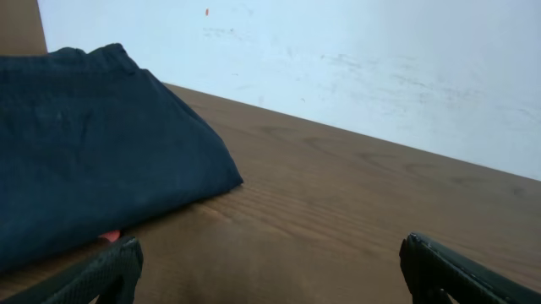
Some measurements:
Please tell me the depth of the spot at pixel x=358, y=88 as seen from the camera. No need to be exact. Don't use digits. Fifty-six centimetres
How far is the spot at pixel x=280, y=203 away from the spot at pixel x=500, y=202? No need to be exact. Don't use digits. Forty-three centimetres
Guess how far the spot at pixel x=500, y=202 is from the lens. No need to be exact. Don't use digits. Fifty centimetres
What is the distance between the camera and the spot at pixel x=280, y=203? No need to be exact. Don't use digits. Thirty-six centimetres
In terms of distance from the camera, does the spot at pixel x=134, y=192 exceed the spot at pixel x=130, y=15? No
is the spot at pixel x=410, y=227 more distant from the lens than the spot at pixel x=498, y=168 No
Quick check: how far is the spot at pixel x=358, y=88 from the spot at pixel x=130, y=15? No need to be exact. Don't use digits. Forty-eight centimetres
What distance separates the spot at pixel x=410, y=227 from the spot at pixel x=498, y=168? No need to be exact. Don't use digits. Forty centimetres
